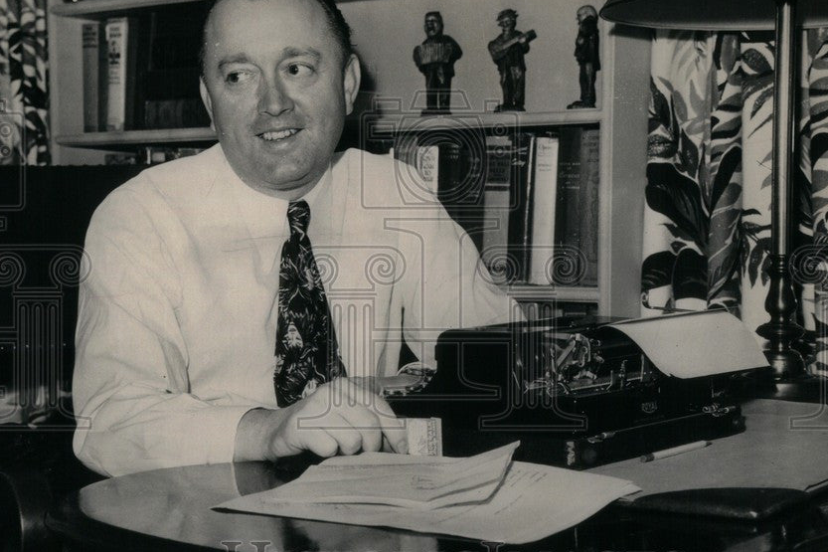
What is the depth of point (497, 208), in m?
1.603
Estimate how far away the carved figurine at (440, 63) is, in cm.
172.5
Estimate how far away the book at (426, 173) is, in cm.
162.3
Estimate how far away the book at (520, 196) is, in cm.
160.5
